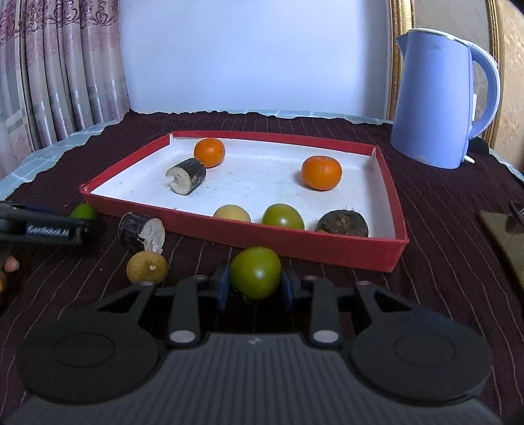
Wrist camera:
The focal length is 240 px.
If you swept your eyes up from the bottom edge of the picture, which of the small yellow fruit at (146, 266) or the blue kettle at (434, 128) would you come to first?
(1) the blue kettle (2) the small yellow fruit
2
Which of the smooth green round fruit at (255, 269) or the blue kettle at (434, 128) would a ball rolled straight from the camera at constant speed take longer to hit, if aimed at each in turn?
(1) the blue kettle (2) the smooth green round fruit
1
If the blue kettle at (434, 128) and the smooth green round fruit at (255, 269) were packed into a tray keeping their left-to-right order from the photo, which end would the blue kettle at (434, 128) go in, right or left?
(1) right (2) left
1
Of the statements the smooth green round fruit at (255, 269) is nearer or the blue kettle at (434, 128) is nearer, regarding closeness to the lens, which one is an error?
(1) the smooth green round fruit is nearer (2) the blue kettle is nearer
2
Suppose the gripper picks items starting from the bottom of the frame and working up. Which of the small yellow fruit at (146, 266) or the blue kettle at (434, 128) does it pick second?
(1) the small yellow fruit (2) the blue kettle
2
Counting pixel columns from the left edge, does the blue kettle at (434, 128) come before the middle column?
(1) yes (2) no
2
